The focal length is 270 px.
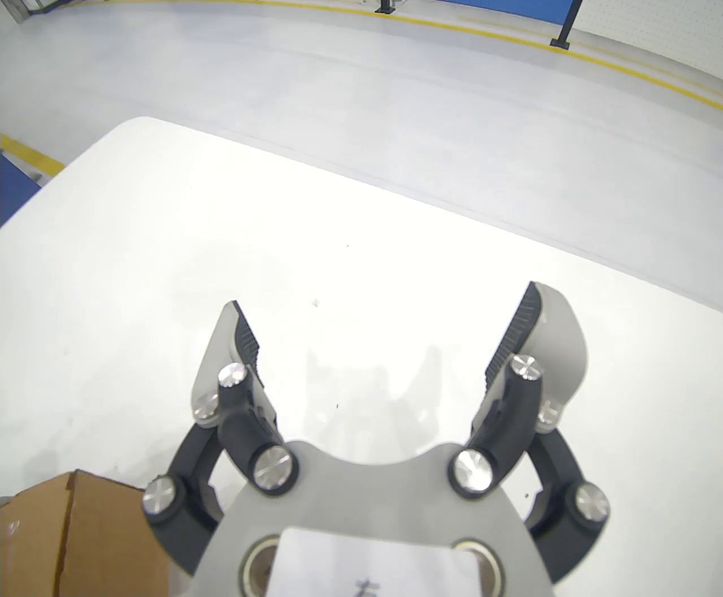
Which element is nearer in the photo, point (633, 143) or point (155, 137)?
point (155, 137)

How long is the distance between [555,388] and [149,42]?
3.79 metres

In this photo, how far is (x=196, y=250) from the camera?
328 mm

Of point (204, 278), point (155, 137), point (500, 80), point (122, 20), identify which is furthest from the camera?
point (122, 20)

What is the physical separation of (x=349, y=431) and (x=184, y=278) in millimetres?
255

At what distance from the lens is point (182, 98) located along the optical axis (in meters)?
1.77

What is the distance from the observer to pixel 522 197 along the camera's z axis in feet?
4.09

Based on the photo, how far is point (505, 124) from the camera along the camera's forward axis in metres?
1.50

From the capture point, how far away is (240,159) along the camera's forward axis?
0.41m

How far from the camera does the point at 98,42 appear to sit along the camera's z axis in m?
2.40

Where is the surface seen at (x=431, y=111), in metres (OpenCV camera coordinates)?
(0.358, -0.997, 1.572)

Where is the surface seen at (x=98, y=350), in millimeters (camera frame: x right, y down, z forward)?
(-293, 74, 267)

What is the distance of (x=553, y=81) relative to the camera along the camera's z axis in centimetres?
171.8

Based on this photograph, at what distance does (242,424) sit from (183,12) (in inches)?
168.23

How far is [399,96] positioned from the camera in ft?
5.41

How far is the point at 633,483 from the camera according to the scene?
0.21 meters

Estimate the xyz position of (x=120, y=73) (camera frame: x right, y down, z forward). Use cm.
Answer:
(-208.4, -171.8, 201.1)

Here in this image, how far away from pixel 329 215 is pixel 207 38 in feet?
10.15

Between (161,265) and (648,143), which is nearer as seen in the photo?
(161,265)

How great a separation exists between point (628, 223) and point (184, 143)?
1.63 m

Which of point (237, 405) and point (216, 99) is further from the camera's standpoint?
point (216, 99)

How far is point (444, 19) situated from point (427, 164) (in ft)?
6.19

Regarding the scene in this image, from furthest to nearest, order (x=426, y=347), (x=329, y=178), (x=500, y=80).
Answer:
(x=500, y=80)
(x=329, y=178)
(x=426, y=347)
